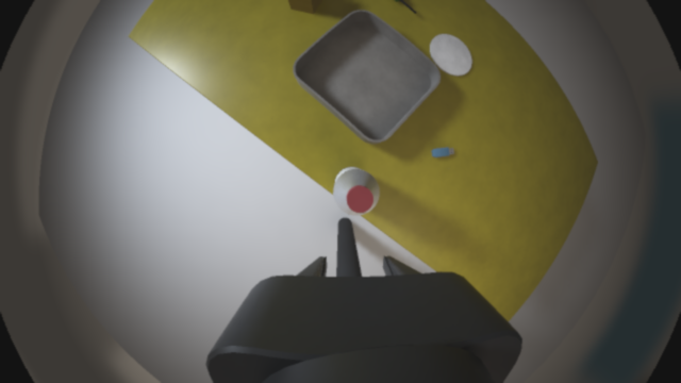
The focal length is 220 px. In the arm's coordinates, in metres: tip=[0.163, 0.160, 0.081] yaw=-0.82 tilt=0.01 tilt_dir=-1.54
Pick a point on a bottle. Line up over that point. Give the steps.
Bottle: at (356, 194)
Spot straight below the gripper: (348, 213)
Offset right in the picture ~ 0.007 m
Offset up in the picture ~ 0.036 m
Picture right, in the arm's axes = (cos(yaw), sin(yaw)) = (cos(-0.82), sin(-0.82)) = (0.682, -0.731)
Picture up, in the arm's axes = (-sin(yaw), cos(yaw)) = (0.731, 0.682)
Move = offset right * picture right + offset up * picture up = 0.007 * (0.682, -0.731) + 0.036 * (0.731, 0.682) = (0.031, 0.019) m
Target = tip + move = (0.163, 0.160) + (0.031, 0.019) = (0.194, 0.179) m
Length of the move = sqrt(0.031**2 + 0.019**2) = 0.036 m
Lined up to begin with (within 0.02 m)? 0.036 >= 0.02, so no
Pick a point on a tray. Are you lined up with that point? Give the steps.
Tray: at (366, 75)
Spot straight below the gripper: (348, 213)
Offset right in the picture ~ 0.039 m
Offset up in the picture ~ 0.241 m
Picture right, in the arm's axes = (cos(yaw), sin(yaw)) = (cos(-0.82), sin(-0.82)) = (0.682, -0.731)
Picture up, in the arm's axes = (-sin(yaw), cos(yaw)) = (0.731, 0.682)
Move = offset right * picture right + offset up * picture up = 0.039 * (0.682, -0.731) + 0.241 * (0.731, 0.682) = (0.203, 0.136) m
Target = tip + move = (0.163, 0.160) + (0.203, 0.136) = (0.366, 0.296) m
Length of the move = sqrt(0.203**2 + 0.136**2) = 0.244 m
Lined up (within 0.02 m)? 0.244 >= 0.02, so no
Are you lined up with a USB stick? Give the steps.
USB stick: at (442, 152)
Spot straight below the gripper: (348, 213)
Offset right in the picture ~ 0.189 m
Offset up in the picture ~ 0.093 m
Picture right, in the arm's axes = (cos(yaw), sin(yaw)) = (cos(-0.82), sin(-0.82)) = (0.682, -0.731)
Picture up, in the arm's axes = (-sin(yaw), cos(yaw)) = (0.731, 0.682)
Move = offset right * picture right + offset up * picture up = 0.189 * (0.682, -0.731) + 0.093 * (0.731, 0.682) = (0.197, -0.075) m
Target = tip + move = (0.163, 0.160) + (0.197, -0.075) = (0.360, 0.085) m
Length of the move = sqrt(0.197**2 + (-0.075)**2) = 0.211 m
Lined up (within 0.02 m)? 0.211 >= 0.02, so no
